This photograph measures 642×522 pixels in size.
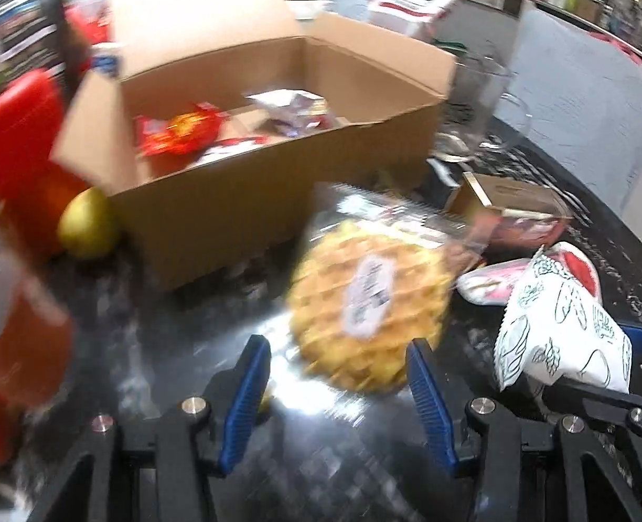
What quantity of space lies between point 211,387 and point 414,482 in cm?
11.9

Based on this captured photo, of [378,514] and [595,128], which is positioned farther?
[595,128]

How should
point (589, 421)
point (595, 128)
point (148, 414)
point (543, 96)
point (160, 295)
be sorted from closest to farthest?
point (589, 421) → point (148, 414) → point (160, 295) → point (595, 128) → point (543, 96)

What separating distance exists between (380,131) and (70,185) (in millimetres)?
248

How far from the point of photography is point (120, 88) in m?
0.26

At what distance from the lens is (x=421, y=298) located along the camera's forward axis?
15.5 centimetres

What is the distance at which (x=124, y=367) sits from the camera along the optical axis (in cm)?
16.8

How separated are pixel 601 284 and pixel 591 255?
3.6 cm

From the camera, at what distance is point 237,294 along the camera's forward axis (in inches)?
8.04

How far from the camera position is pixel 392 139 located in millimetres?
205

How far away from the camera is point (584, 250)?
234mm

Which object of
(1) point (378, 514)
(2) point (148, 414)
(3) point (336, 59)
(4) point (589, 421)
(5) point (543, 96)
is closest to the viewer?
(4) point (589, 421)

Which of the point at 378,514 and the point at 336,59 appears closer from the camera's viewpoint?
the point at 378,514

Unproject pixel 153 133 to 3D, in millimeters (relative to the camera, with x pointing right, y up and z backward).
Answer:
(-170, 128, -275)

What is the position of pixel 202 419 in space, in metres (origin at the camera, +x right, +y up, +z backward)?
(-0.031, -0.041, -0.072)

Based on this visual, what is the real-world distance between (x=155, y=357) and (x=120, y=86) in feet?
0.93

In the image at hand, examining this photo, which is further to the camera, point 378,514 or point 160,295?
point 160,295

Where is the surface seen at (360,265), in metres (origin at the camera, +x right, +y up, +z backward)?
(0.020, -0.002, -0.163)

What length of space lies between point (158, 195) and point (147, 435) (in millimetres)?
118

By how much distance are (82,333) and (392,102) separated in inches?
12.50

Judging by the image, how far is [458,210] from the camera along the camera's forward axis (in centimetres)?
20.9

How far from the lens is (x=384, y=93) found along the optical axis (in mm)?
269

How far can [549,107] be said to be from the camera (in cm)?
52.3
